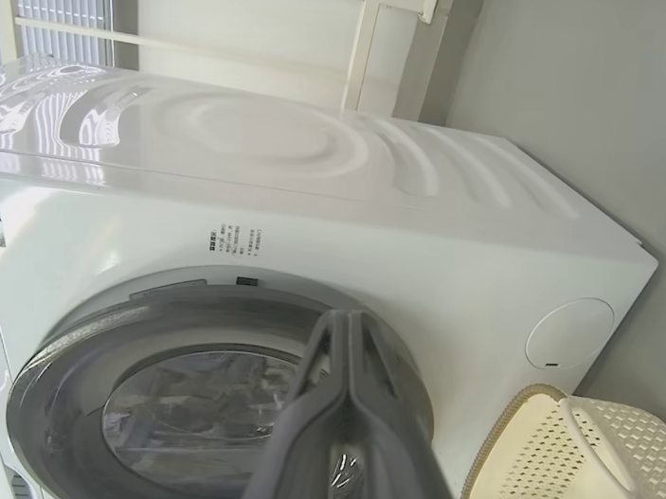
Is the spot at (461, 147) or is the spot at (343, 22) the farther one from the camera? spot at (343, 22)
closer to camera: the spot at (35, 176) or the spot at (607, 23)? spot at (35, 176)
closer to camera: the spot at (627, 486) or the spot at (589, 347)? spot at (627, 486)
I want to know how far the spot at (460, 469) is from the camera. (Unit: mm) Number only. 629
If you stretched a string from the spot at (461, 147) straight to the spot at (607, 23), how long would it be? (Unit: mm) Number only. 253
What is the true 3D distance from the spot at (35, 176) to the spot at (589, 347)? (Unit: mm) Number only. 585
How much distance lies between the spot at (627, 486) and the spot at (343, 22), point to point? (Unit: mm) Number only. 1070
